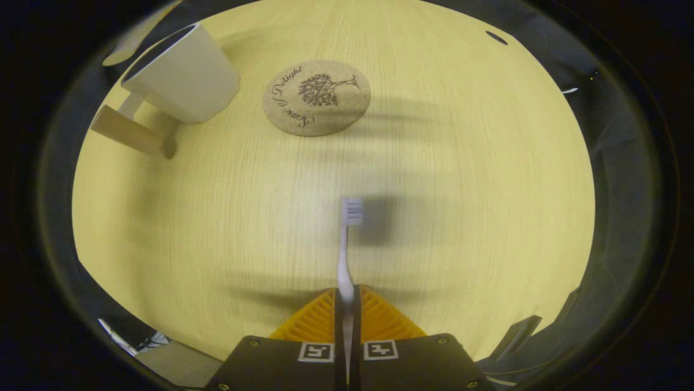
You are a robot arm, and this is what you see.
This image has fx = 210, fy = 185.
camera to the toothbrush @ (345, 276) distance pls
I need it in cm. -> 12.8cm
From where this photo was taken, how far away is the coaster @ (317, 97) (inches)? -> 5.6in
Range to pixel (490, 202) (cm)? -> 13.8cm
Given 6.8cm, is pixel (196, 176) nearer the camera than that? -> no
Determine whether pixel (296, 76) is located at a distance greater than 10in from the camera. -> no
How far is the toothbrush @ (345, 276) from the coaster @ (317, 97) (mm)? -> 151mm
